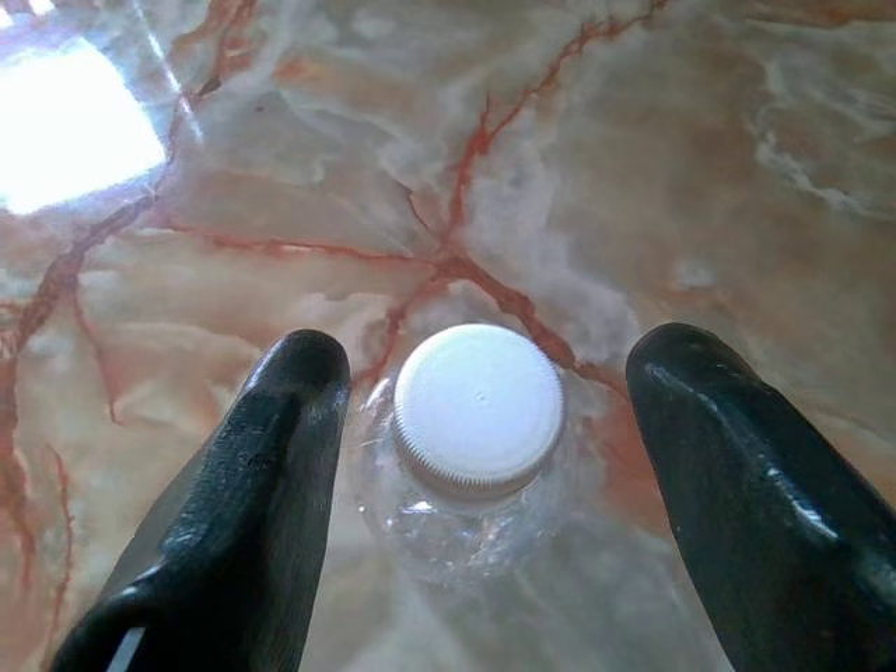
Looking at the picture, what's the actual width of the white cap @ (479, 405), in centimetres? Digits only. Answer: 2.9
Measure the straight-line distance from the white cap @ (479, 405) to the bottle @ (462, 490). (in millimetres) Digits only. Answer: 14
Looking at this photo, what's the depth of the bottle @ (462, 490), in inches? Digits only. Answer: 3.6
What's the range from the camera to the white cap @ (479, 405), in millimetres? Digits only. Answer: 94
